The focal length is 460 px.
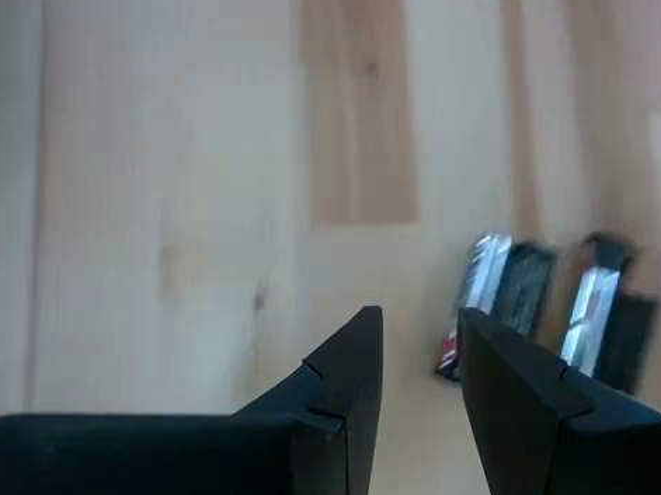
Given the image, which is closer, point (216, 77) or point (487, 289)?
point (487, 289)

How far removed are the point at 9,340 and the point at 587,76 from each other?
217mm

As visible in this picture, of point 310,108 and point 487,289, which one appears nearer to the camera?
point 487,289

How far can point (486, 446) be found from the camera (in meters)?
0.082

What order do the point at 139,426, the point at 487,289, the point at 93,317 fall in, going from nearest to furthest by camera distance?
the point at 139,426 < the point at 487,289 < the point at 93,317

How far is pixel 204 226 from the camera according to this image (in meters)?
0.158

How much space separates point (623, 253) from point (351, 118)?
0.101m

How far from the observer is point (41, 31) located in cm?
17.2

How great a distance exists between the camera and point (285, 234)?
0.511ft

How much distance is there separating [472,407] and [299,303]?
0.075m

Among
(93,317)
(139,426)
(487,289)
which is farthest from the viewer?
(93,317)

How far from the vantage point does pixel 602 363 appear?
0.131m

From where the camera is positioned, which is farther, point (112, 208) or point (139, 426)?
point (112, 208)

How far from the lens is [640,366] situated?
13.0cm

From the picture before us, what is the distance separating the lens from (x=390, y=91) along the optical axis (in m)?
0.159

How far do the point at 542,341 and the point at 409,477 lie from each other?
0.061m

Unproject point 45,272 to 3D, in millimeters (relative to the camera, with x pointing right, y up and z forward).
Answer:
(-93, -8, 160)

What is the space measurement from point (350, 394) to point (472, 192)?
107 millimetres

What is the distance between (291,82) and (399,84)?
3.8cm

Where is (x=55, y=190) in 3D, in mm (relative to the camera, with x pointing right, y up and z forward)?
(-92, 19, 164)

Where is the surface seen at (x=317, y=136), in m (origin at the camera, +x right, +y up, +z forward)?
(-0.004, 0.038, 0.159)

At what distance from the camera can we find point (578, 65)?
155mm

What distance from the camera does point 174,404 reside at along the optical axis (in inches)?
5.97
